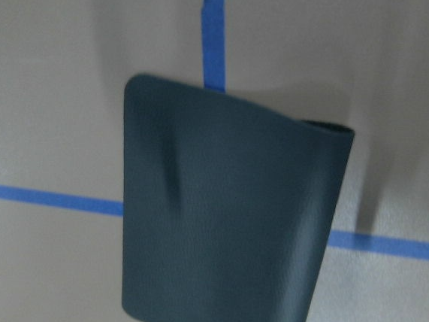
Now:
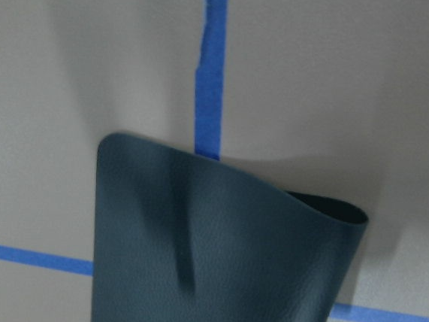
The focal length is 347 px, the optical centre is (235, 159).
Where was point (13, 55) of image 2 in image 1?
[57, 14]
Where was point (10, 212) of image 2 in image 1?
[55, 159]
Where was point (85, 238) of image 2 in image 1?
[116, 179]
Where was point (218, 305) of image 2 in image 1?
[230, 231]
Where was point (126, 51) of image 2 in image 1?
[145, 1]
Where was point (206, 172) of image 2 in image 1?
[214, 102]
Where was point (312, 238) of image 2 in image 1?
[306, 153]
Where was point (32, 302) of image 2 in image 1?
[73, 247]
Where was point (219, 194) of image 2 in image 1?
[225, 122]
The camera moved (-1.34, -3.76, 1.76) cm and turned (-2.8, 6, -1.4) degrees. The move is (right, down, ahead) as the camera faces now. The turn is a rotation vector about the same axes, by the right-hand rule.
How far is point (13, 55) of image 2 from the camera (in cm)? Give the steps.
In image 1: (57, 14)
Lens distortion: small
Without the rotation = (57, 14) rotated by (2.8, -6, 1.4) degrees = (8, -22)
Disparity in y = -22 - 55 = -77 px
Pixels from centre = -22 - 159 = -181 px
Depth = (focal length * move down - pixels from centre * move ahead) / disparity = (347 * (-3.76) - (-181) * 1.76) / (-77) = (-1304.72 - (-318.56)) / (-77) = -986.16 / (-77) = 12.8 cm
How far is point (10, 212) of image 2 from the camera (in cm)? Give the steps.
In image 1: (55, 159)
Lens distortion: small
Without the rotation = (55, 159) rotated by (2.8, -6, 1.4) degrees = (6, 136)
Disparity in y = 136 - 212 = -76 px
Pixels from centre = 136 - 159 = -23 px
Depth = (focal length * move down - pixels from centre * move ahead) / disparity = (347 * (-3.76) - (-23) * 1.76) / (-76) = (-1304.72 - (-40.48)) / (-76) = -1264.24 / (-76) = 16.6 cm
